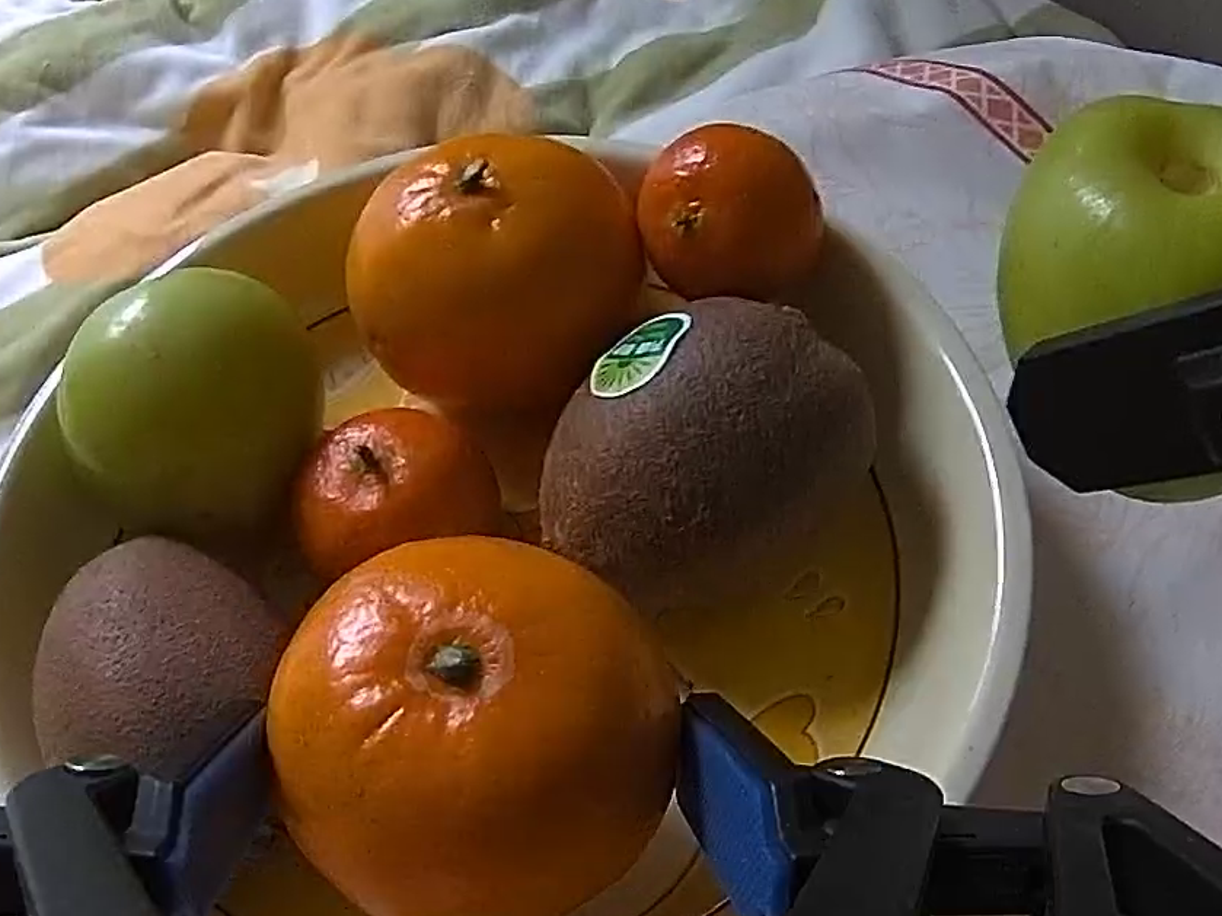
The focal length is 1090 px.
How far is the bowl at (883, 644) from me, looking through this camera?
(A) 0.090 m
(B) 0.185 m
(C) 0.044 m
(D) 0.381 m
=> (B)
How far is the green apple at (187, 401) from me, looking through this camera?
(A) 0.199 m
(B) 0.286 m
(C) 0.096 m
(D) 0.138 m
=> (A)
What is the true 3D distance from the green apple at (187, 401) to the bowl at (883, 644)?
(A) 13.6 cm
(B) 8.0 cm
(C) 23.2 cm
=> (A)
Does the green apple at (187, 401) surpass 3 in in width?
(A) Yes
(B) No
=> (B)
